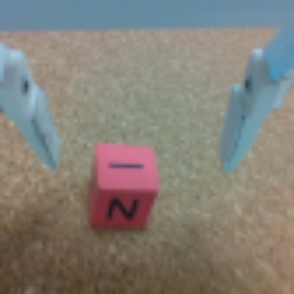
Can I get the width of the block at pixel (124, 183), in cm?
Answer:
Approx. 3.6 centimetres
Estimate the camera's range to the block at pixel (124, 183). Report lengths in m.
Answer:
Approx. 0.199 metres
